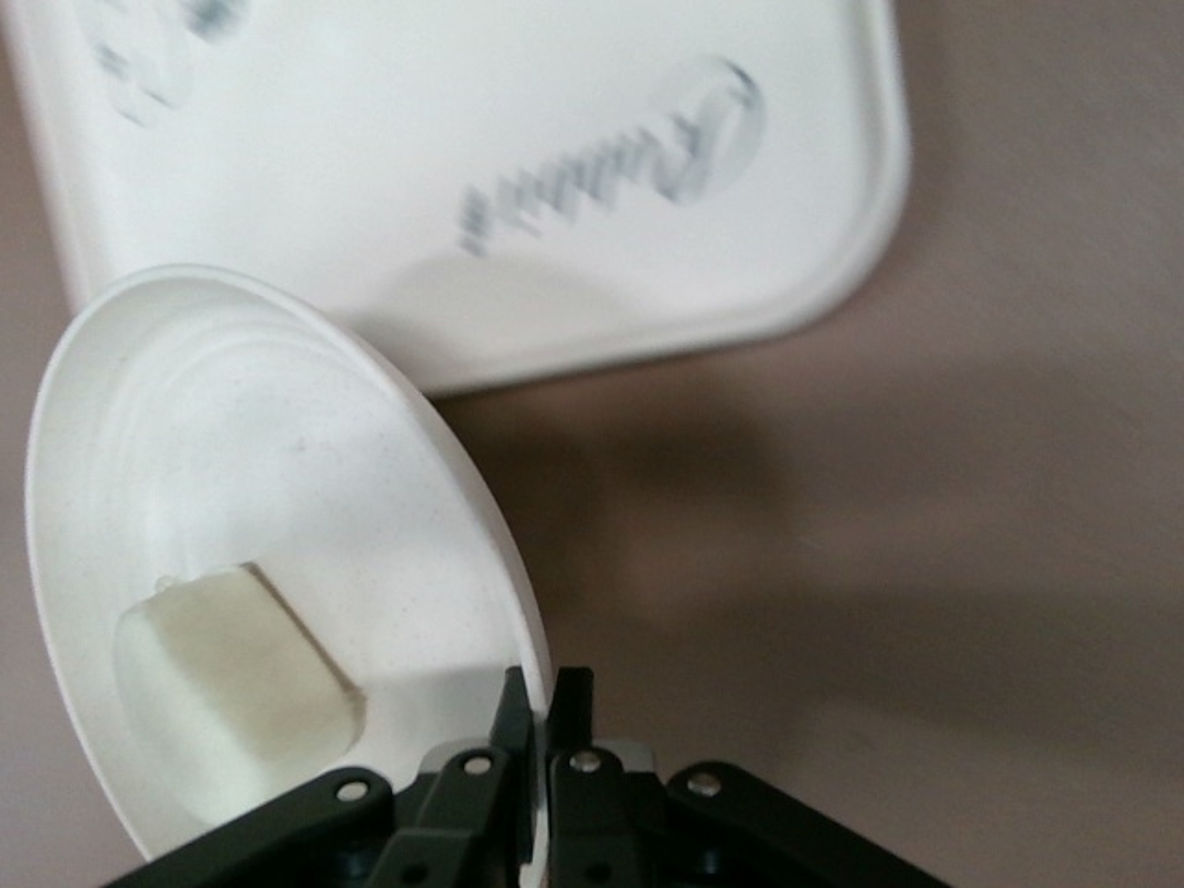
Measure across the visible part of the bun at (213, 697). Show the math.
True span ≈ 5.4 cm
Edges: (141, 741), (312, 638)
Span in pixels = √((312 - 141)² + (741 - 638)²) = 200 px
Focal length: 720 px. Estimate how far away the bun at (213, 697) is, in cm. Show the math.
Distance from the camera = focal length · true span / span in pixels = 720 · 5.4 / 200 = 19.4 cm
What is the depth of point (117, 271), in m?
0.286
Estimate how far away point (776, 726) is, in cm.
18.6
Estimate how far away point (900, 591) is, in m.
0.165
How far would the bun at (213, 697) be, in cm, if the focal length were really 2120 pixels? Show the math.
Distance from the camera = focal length · true span / span in pixels = 2120 · 5.4 / 200 = 57.2 cm
